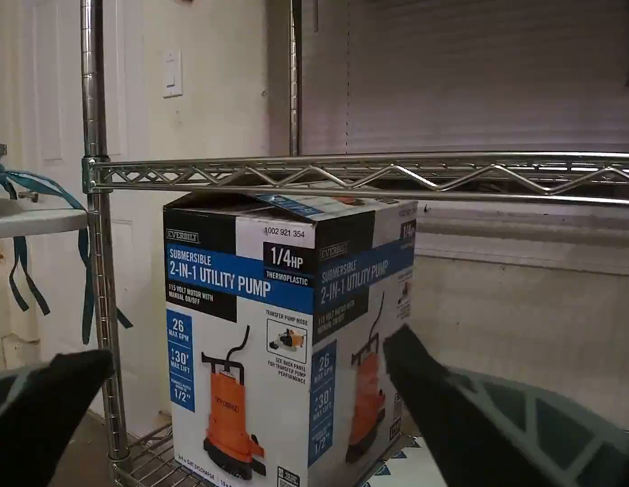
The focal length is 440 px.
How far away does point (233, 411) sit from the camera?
455mm

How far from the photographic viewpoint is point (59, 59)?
1.37m

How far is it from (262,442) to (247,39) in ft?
2.72

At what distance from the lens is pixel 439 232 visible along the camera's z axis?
31.45 inches

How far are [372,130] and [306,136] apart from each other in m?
0.16

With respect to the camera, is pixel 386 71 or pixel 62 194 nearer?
pixel 62 194

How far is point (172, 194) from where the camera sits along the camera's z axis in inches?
45.12

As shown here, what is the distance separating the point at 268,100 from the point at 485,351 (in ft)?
2.15

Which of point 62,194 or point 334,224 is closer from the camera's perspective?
point 334,224

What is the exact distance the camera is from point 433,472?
47.8 cm

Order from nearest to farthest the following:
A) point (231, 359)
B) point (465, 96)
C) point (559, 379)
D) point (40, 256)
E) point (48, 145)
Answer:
point (231, 359) → point (559, 379) → point (465, 96) → point (48, 145) → point (40, 256)

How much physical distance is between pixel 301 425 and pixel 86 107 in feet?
1.33

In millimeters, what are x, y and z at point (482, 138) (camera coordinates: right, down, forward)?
(308, -191, 816)

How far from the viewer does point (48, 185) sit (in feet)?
1.51

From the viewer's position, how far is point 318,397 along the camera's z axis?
0.41m

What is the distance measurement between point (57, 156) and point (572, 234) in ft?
5.05

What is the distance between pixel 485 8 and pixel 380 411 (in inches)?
27.72

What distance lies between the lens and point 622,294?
0.67 metres

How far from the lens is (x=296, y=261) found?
38.4 cm

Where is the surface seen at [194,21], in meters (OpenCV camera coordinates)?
(-0.281, -0.541, 1.004)

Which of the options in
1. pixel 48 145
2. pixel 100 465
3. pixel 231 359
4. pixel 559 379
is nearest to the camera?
pixel 231 359

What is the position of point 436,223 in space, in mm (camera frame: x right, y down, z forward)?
(218, -37, 799)
